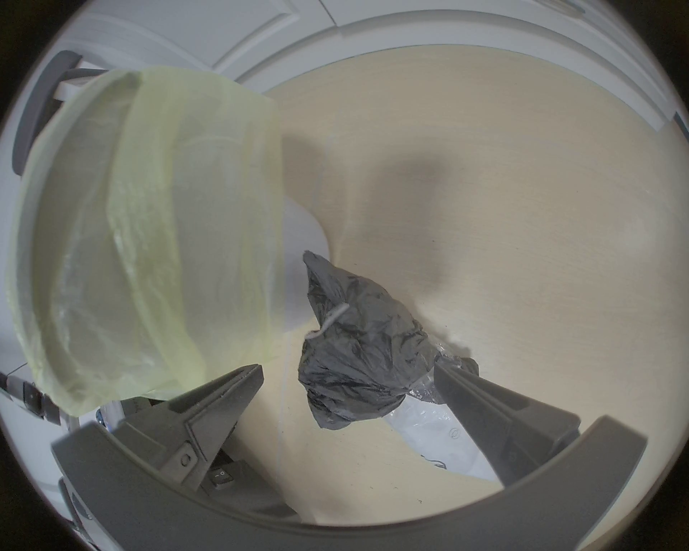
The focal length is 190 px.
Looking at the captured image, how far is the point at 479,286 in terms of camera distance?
0.156 metres

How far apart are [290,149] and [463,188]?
276 millimetres

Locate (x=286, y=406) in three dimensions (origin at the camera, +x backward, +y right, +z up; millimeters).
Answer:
(-238, -87, -197)

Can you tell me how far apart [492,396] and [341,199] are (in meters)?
0.234

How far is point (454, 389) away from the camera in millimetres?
69

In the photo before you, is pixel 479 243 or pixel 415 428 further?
pixel 479 243

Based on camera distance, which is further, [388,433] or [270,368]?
[270,368]

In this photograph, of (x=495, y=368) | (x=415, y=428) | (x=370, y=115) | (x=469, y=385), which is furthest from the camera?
(x=370, y=115)

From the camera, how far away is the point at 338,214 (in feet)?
0.744

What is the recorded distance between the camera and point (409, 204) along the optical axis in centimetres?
19.1

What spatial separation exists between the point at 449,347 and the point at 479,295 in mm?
58

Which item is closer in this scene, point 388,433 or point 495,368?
point 495,368

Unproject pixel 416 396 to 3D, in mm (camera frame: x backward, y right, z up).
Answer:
(-110, 50, -83)

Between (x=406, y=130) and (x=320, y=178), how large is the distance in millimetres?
134

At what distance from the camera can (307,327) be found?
24.9 centimetres

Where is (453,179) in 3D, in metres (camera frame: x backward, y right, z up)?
(-0.171, 0.119, 0.104)

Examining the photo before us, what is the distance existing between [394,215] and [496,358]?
184mm

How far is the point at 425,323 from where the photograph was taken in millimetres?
175

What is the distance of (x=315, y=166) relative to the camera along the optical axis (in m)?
0.249

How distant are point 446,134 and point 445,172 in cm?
5.7

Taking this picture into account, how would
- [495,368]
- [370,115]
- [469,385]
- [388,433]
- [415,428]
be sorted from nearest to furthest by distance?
1. [469,385]
2. [415,428]
3. [495,368]
4. [388,433]
5. [370,115]

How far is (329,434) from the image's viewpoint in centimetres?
20.7

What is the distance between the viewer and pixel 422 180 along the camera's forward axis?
18.6cm
